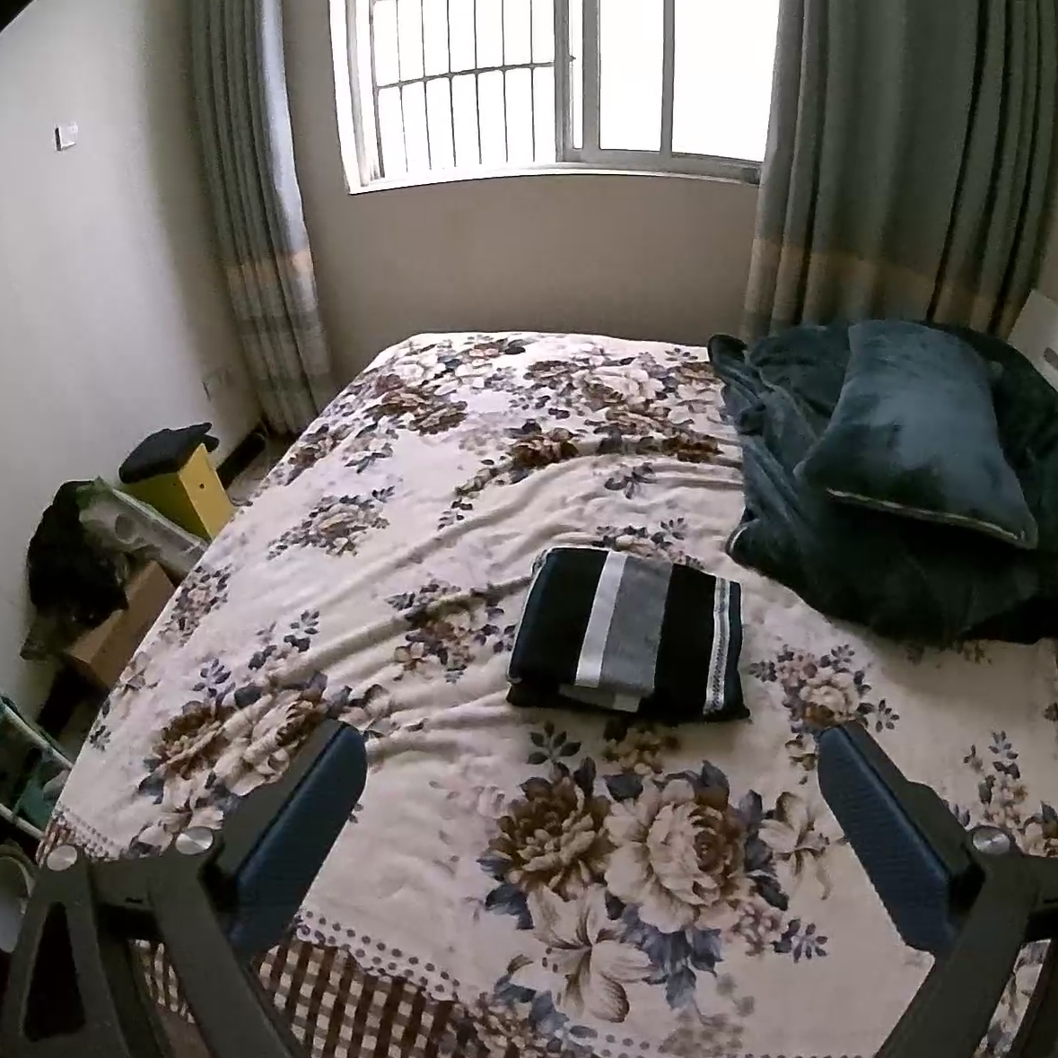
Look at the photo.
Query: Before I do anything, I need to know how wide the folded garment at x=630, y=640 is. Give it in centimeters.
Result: 30 cm
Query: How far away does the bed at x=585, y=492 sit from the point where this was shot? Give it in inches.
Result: 40 in
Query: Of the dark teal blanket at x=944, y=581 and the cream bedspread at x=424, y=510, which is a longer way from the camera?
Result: the cream bedspread
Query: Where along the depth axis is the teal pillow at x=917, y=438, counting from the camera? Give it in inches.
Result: 30 in
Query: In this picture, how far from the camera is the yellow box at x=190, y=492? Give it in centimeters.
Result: 137 cm
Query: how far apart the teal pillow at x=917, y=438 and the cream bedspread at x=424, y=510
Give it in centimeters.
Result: 86 cm
